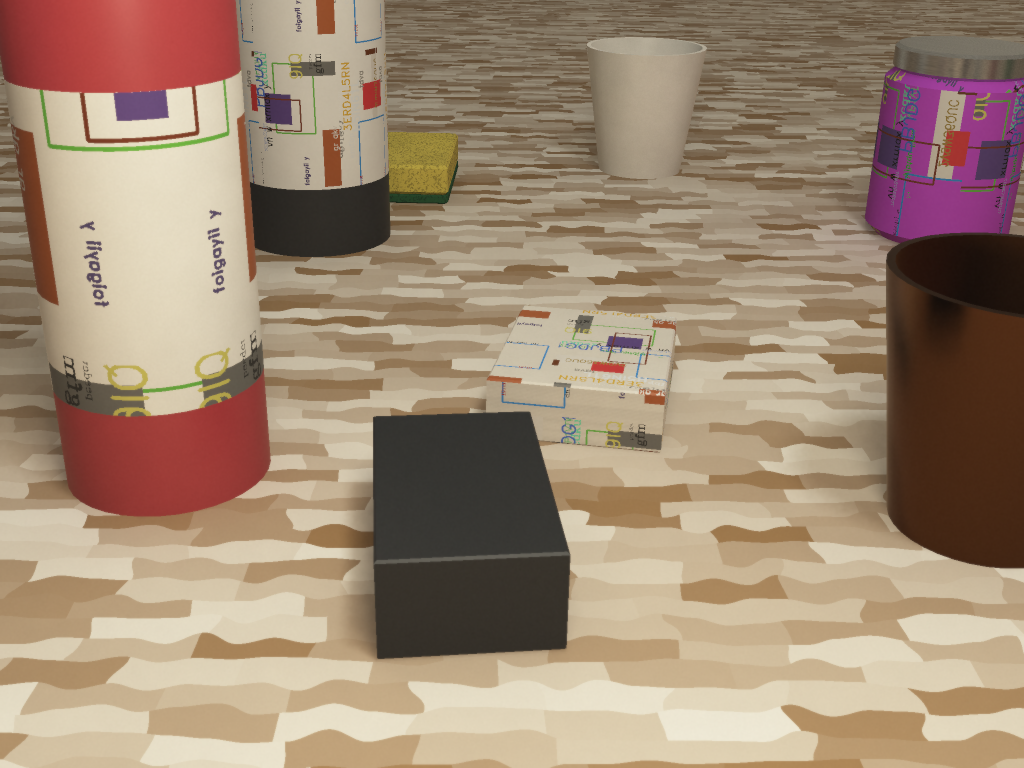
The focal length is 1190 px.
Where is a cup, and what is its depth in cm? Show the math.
Position in the image: (643, 103)
Opposite edges: (593, 108), (692, 108)
Size in pixels = 692 - 593 = 99 px
True size ≈ 7.1 cm
Distance from the camera = focal length × true size / size in pixels = 1190 × 7.1 / 99 = 85.3 cm
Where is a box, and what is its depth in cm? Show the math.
Position in the image: (465, 537)
Opposite edges: (373, 537), (563, 531)
Size in pixels = √((563 - 373)² + (537 - 531)²) = 190 px
True size ≈ 5.6 cm
Distance from the camera = focal length × true size / size in pixels = 1190 × 5.6 / 190 = 35.1 cm
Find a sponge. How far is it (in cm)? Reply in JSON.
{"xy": [422, 166], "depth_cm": 79.2}
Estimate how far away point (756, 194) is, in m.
0.84
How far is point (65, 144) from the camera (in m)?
0.37
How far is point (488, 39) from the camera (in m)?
1.48
